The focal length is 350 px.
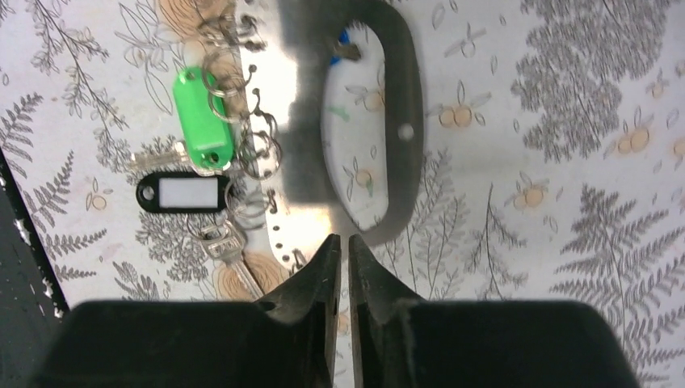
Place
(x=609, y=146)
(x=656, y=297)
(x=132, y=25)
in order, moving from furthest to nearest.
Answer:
(x=656, y=297) → (x=609, y=146) → (x=132, y=25)

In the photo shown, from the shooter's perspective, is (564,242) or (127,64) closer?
(127,64)

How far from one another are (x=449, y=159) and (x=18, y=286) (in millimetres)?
248

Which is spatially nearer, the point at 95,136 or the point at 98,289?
the point at 95,136

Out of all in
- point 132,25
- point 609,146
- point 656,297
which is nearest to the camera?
point 132,25

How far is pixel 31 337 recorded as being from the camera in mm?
205

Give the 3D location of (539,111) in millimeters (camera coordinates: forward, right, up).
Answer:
(175, 98, 43)

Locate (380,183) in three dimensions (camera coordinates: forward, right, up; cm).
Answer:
(18.4, 1.8, 0.8)

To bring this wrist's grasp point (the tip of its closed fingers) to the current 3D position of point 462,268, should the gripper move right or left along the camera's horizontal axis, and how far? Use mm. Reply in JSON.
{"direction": "right", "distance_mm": 68}

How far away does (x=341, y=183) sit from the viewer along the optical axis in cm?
18.3

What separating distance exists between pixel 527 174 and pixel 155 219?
0.656 feet

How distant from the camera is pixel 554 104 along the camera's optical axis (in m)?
0.174

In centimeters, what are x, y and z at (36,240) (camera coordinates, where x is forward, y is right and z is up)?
(18.8, -16.8, -2.3)

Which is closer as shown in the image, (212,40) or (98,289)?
(212,40)

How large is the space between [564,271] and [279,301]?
19.3cm

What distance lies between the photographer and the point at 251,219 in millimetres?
188

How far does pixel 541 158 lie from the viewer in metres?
0.183

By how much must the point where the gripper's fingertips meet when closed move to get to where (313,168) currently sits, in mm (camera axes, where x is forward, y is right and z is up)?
(31, -16, 33)

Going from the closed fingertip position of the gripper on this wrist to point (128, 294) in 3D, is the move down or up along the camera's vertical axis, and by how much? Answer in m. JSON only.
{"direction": "down", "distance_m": 0.037}

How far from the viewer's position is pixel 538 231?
19.6 cm

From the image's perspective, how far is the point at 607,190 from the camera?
0.621 ft

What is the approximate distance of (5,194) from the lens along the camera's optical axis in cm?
17.9

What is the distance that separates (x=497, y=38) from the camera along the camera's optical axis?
0.539 ft

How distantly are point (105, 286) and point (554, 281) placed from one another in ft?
0.858

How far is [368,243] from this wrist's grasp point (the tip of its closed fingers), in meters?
0.048

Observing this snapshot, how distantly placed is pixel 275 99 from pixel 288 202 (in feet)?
0.173

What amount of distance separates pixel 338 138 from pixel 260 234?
67mm
